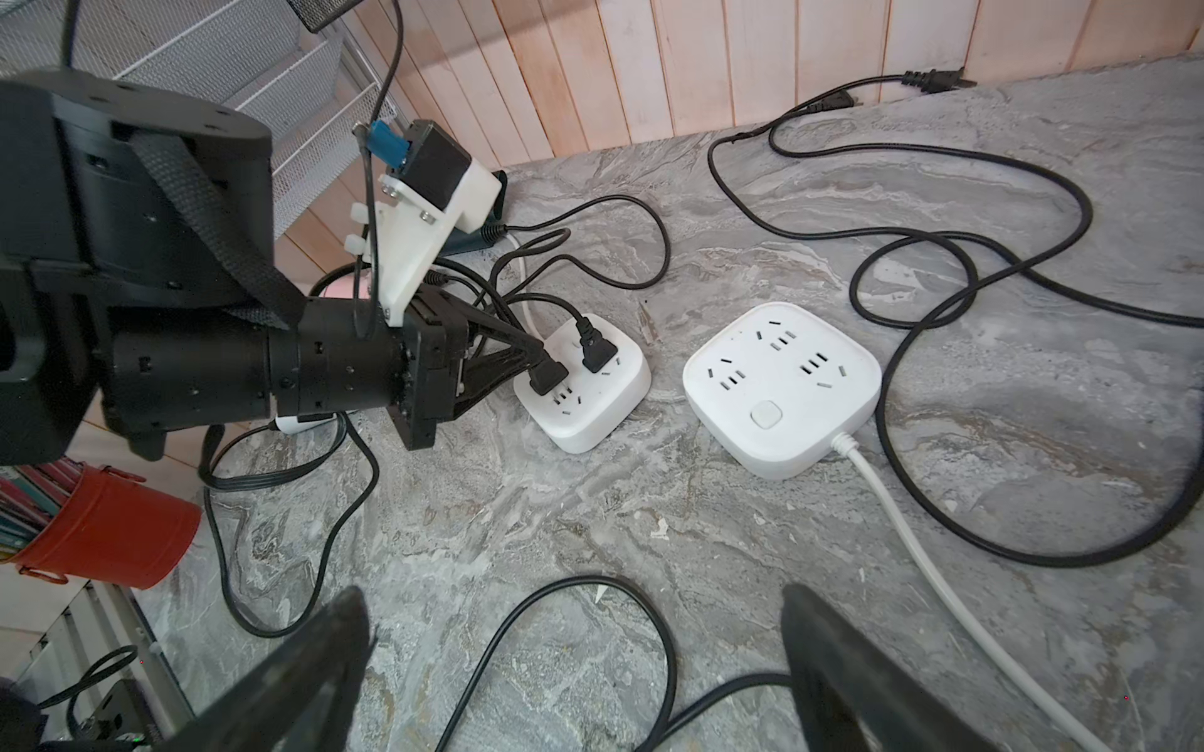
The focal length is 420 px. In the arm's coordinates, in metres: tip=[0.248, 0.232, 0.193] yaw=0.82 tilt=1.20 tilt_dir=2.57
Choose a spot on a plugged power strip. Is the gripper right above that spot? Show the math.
Plugged power strip: pixel (587, 405)
Where the gripper would land: (720, 691)
Gap right in the picture ≈ -0.061 m
Gap up in the picture ≈ 0.167 m
Picture right, in the arm's axes = (cos(yaw), sin(yaw)) = (cos(0.82), sin(0.82)) = (0.682, 0.731)
Picture up, in the arm's axes = (-sin(yaw), cos(yaw)) = (-0.731, 0.682)
Move = gap right × picture right + gap up × picture up = -0.061 × (0.682, 0.731) + 0.167 × (-0.731, 0.682) = (-0.164, 0.069) m
Target = tip + move = (0.248, 0.232) + (-0.164, 0.069) = (0.084, 0.301) m
Length of the move = √((-0.164)² + 0.069²) = 0.178 m
Lined up (within 0.02 m)? 0.178 ≥ 0.02, so no
